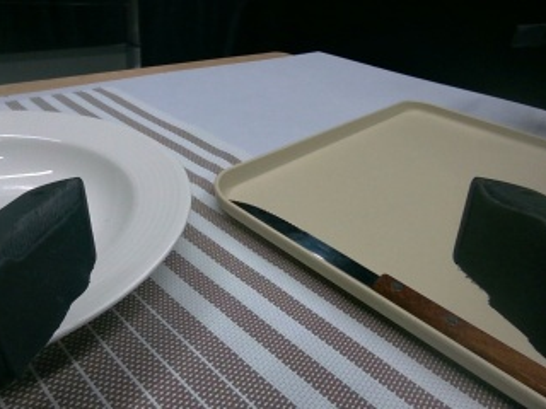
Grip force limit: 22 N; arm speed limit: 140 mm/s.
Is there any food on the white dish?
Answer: No, there is no food to be seen on it.
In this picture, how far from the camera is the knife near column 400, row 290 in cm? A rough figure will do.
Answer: It's roughly 19 centimetres from the lens.
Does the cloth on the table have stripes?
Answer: Yes, it is striped.
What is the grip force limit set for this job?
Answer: 22 N
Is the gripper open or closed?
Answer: It is open.
